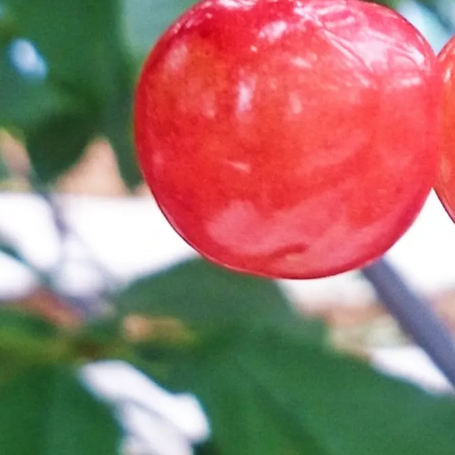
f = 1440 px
| the pair of cherry at (418,121) observed depth (cm) | 11.2 |
| straight-line distance the cherry at (289,130) to the pair of cherry at (418,121) (cm) | 1.0 |
| camera depth of the cherry at (289,130) (cm) | 10.9 |
